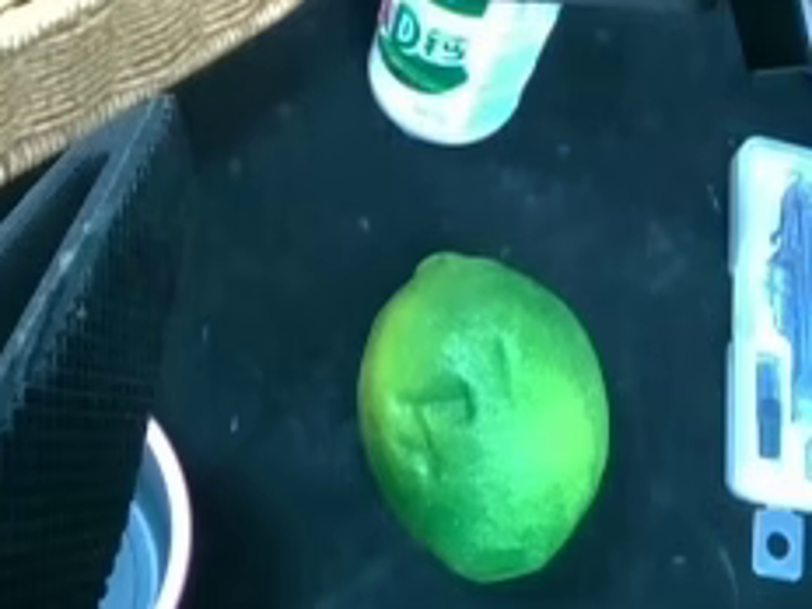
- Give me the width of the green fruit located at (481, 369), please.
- Approx. 67 mm.
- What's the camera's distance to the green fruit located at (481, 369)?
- Approx. 279 mm.
